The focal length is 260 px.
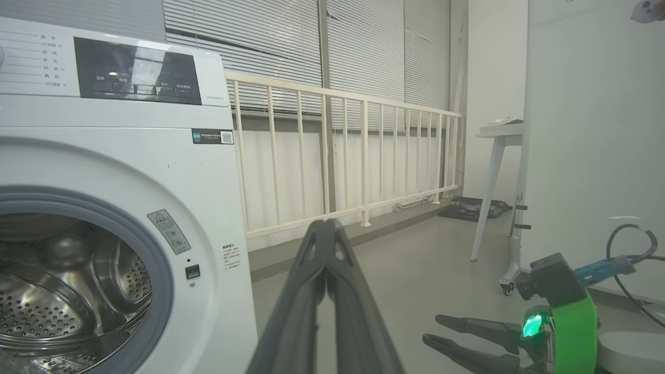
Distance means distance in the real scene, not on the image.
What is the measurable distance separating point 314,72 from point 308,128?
1.055ft

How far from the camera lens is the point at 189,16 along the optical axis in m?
1.08

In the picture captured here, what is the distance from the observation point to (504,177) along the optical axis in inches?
89.97

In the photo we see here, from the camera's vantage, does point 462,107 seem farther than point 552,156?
Yes

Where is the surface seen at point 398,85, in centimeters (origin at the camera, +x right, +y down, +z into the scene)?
(51.0, -74.7, 199.1)

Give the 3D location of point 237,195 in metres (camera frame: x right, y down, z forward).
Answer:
(-0.166, 0.024, 0.447)

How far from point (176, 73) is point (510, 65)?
271.7 centimetres

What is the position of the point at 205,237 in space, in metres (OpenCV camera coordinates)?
(-0.210, 0.092, 0.423)

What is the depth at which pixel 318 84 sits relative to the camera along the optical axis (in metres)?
1.52

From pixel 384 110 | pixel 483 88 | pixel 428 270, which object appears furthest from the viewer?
pixel 483 88

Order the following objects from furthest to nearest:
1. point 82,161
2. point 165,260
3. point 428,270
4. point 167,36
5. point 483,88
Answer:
1. point 483,88
2. point 428,270
3. point 167,36
4. point 165,260
5. point 82,161

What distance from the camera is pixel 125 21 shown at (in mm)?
942

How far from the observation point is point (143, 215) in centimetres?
37.4

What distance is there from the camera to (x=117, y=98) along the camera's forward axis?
338 mm

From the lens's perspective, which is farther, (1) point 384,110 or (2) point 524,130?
(1) point 384,110

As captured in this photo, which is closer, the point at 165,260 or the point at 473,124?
the point at 165,260

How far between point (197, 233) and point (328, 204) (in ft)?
4.31

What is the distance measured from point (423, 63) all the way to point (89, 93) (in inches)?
90.86

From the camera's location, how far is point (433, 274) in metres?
1.30

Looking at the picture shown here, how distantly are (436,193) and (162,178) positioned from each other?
2313 mm

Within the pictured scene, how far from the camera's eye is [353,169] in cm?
173.5

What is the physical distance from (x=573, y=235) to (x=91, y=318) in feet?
5.37

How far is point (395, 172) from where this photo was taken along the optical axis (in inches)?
77.17
